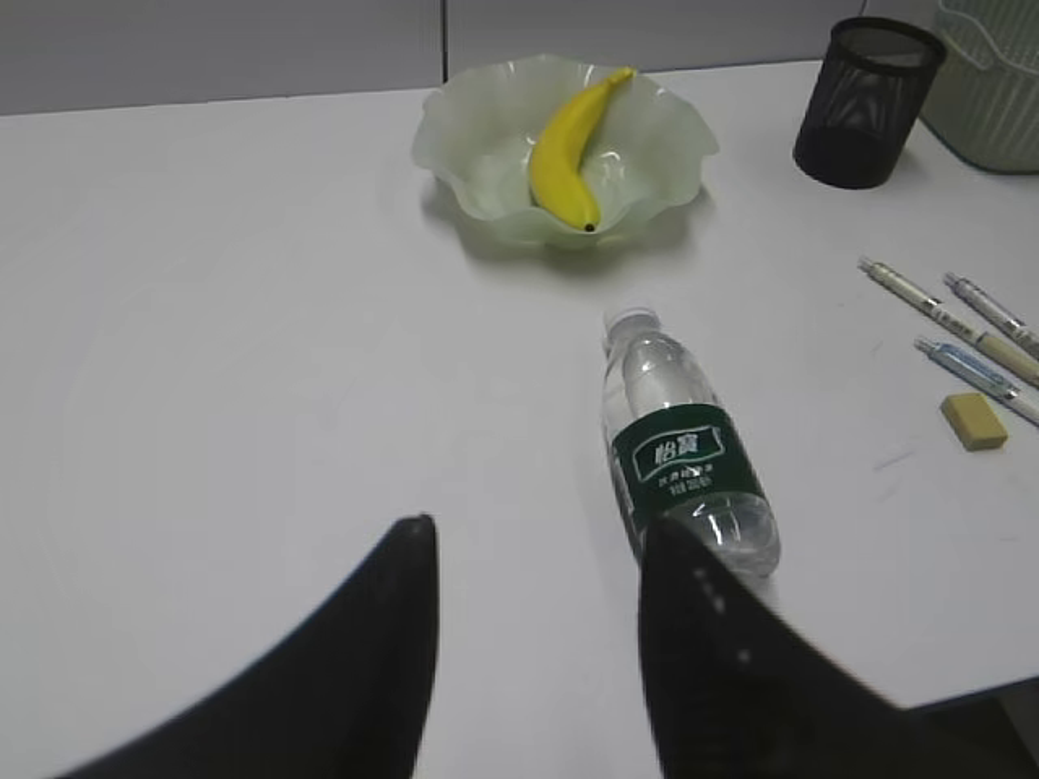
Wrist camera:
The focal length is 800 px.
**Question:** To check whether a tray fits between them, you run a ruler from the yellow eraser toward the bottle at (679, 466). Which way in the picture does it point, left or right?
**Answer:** left

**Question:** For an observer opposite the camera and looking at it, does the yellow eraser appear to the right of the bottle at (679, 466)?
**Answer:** no

